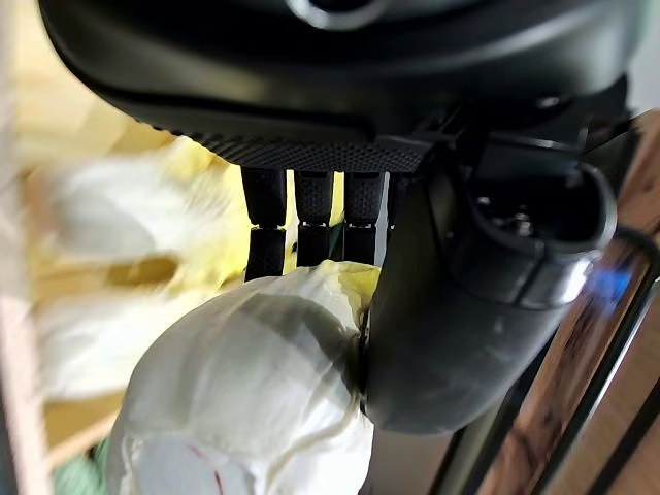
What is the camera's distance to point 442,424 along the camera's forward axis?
3.07 inches

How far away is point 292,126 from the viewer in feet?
0.198

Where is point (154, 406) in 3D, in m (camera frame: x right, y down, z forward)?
(-0.047, 0.035, 0.076)

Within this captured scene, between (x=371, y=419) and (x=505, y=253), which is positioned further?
(x=371, y=419)

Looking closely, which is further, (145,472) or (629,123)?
(629,123)

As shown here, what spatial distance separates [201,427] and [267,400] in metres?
0.015

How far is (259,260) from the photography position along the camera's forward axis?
150 millimetres

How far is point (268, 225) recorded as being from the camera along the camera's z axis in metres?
0.152

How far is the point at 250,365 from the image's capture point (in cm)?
7.8

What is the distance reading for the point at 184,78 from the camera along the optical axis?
5.1 centimetres

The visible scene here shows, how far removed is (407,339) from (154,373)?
0.065 m

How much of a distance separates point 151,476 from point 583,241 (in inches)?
4.08

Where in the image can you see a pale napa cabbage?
(248, 382)

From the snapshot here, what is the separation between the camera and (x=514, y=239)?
0.147ft

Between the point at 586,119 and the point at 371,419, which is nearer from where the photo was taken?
the point at 586,119

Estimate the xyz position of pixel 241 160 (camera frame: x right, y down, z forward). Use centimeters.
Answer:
(-3.0, -2.9, 8.9)

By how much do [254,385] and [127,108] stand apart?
0.209 feet

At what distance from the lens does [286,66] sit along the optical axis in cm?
4.6
